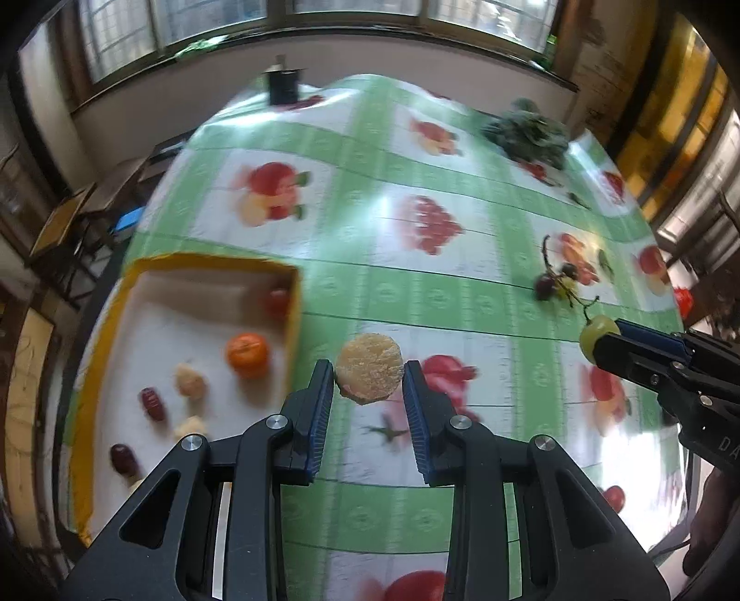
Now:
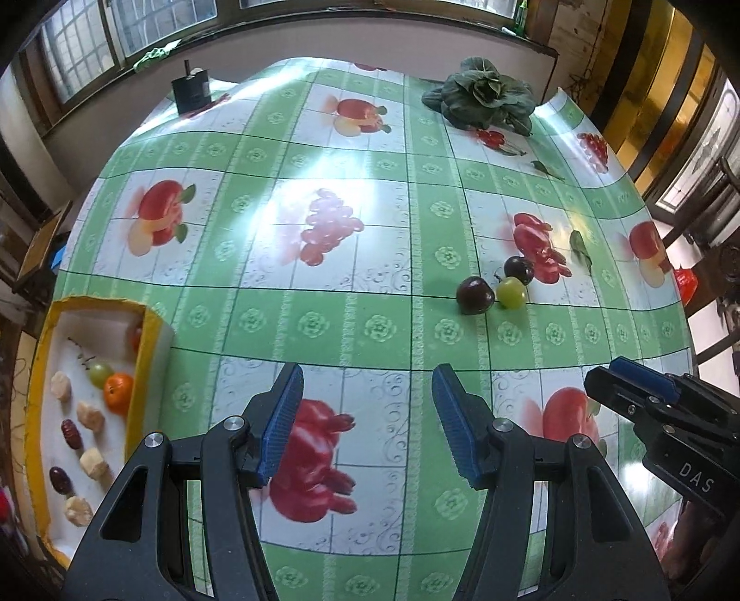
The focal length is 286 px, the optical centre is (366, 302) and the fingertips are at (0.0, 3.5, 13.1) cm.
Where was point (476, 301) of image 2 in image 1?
[546, 291]
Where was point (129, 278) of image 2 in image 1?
[239, 246]
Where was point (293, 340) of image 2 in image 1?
[426, 309]
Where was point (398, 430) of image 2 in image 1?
[506, 378]
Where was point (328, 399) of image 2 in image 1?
[456, 354]
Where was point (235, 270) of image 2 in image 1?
[362, 251]
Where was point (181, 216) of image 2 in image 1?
[298, 197]
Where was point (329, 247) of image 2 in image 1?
[442, 242]
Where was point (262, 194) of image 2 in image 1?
[371, 191]
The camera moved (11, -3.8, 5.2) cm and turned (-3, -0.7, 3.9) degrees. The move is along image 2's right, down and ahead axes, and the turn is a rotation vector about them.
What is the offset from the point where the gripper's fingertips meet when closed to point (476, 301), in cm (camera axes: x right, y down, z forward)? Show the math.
In image 1: (546, 291)
Lens distortion: too large to triangulate
Depth ≈ 19.9 cm
Right of the camera ≈ 8.1 cm
Down from the camera ≈ 0.0 cm
From the fingertips = (right, down, depth) - fingertips = (8.1, 0.0, 19.9) - (0.0, 3.5, 13.1) = (8.1, -3.5, 6.8) cm
Would the fingertips close on that exact spot? no
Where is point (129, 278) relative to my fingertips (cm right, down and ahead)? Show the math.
In image 1: (239, 246)
Lens distortion: too large to triangulate
Depth ≈ 21.5 cm
Right of the camera ≈ -24.1 cm
Down from the camera ≈ -2.4 cm
From the fingertips = (right, down, depth) - fingertips = (-24.1, -2.4, 21.5) - (0.0, 3.5, 13.1) = (-24.1, -5.9, 8.4) cm
Would the fingertips close on that exact spot? no
